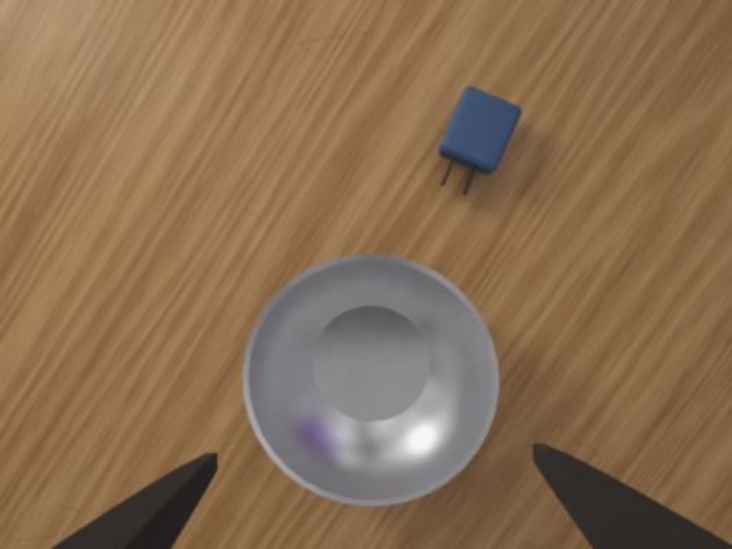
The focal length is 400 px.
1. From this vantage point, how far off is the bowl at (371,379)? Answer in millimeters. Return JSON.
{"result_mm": 226}
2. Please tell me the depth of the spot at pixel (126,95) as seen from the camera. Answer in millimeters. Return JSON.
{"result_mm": 226}
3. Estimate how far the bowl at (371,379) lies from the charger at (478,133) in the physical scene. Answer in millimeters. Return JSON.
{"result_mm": 144}
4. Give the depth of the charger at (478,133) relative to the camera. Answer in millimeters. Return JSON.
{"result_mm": 205}
